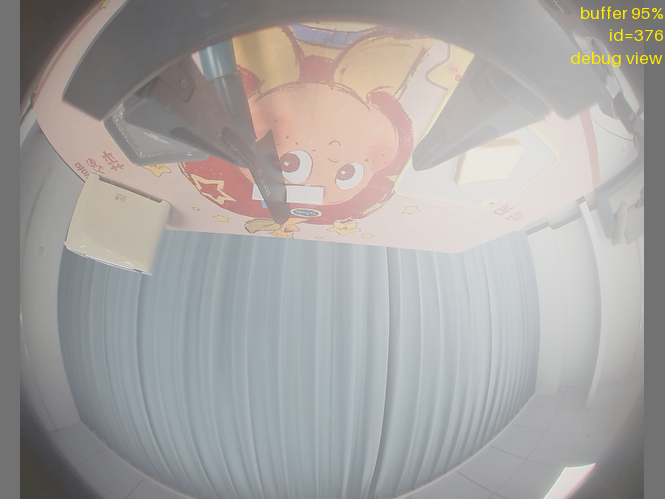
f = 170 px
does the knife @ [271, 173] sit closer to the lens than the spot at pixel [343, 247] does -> Yes
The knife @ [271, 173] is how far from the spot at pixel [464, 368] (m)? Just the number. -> 1.776
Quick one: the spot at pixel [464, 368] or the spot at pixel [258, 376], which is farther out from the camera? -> spot at pixel [464, 368]
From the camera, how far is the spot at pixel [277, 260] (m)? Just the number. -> 0.945
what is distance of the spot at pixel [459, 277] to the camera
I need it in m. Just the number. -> 1.227
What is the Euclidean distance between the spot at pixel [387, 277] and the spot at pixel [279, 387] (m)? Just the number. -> 0.887
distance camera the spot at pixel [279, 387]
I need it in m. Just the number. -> 0.730
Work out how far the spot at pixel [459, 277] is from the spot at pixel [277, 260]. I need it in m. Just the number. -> 1.444
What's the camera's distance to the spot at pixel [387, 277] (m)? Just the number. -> 1.006
